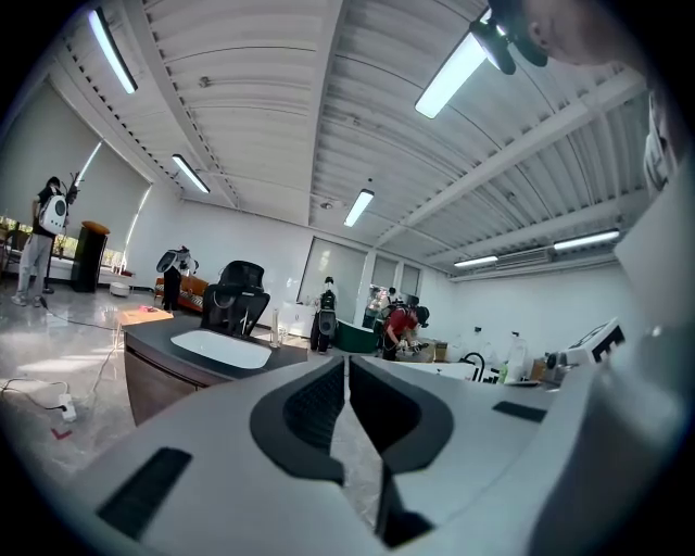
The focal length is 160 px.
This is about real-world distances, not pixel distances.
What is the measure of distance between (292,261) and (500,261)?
16.873 ft

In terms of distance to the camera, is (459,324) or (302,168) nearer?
(302,168)

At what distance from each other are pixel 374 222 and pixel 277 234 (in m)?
2.383

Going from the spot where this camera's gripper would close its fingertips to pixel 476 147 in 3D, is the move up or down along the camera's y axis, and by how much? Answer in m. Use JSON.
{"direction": "up", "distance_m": 1.458}

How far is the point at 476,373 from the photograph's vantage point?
1.026 meters

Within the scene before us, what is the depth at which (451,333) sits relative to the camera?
446.9 cm

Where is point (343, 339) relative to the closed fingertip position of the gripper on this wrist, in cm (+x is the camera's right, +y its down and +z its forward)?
(-9.5, 126.3, 324.7)

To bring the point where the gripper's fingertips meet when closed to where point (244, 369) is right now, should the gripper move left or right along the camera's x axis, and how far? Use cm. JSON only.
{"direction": "left", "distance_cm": 38.0}

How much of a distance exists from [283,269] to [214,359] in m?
3.554

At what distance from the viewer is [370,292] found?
4.480 meters

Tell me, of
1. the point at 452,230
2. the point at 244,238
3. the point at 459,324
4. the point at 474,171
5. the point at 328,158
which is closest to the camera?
the point at 474,171

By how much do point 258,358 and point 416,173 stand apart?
2.529 metres

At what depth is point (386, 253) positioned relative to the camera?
4.627 m

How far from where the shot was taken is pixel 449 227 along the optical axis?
289.4 centimetres

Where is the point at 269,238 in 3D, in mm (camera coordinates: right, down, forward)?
(-1937, -979, 3792)

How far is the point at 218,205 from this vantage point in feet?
11.234

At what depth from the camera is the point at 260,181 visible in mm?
2628

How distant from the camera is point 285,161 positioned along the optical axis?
2097 millimetres

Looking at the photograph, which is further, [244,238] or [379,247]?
[379,247]

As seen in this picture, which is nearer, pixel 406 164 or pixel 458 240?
pixel 406 164

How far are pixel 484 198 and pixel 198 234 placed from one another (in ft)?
19.500

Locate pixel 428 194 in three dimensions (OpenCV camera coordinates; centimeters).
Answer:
(124.0, -127.6, 221.8)

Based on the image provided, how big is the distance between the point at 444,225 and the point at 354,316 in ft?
10.023

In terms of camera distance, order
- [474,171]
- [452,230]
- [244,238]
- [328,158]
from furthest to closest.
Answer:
[244,238]
[452,230]
[328,158]
[474,171]

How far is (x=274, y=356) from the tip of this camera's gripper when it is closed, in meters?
0.745

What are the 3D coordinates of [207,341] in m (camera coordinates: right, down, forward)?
(-0.651, 0.298, 0.598)

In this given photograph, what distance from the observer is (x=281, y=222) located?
12.879 feet
